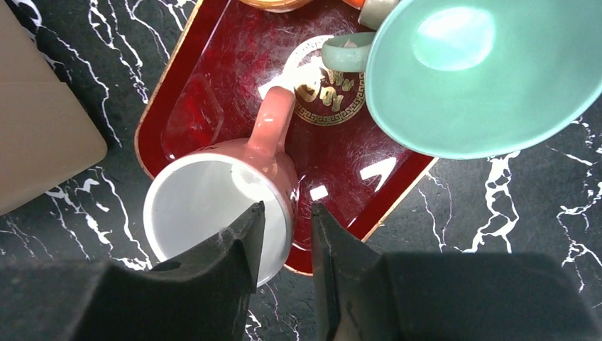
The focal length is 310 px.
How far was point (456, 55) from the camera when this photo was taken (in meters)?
0.175

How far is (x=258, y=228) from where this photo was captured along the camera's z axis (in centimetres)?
12.6

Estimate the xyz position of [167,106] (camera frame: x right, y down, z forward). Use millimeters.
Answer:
(-90, -45, 206)

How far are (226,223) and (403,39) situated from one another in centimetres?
14.1

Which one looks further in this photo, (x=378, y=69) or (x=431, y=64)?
(x=431, y=64)

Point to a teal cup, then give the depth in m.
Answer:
[483, 71], 0.172 m

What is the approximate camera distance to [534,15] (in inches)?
5.45

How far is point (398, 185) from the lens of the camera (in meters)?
0.201

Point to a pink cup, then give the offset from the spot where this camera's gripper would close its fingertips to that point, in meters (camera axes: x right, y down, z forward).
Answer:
[212,206], offset (-0.042, 0.001, 0.024)

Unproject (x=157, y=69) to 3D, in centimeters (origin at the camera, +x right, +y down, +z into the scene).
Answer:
(-9.8, -7.1, 20.8)

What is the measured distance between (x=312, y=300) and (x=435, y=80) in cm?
18.9

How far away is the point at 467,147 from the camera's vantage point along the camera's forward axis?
0.152 m

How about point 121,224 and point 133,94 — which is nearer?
point 133,94

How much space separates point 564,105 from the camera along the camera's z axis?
13.3 cm

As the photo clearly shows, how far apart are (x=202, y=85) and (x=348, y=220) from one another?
138 mm

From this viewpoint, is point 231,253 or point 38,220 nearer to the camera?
point 231,253

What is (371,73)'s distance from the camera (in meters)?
0.134

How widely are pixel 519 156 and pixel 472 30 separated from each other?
0.090m

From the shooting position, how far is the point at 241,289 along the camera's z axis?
90 millimetres

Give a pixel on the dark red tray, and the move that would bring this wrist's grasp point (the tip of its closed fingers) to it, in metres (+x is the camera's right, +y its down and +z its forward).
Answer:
(212,93), offset (-0.052, -0.072, 0.058)

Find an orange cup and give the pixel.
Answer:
[277, 4]
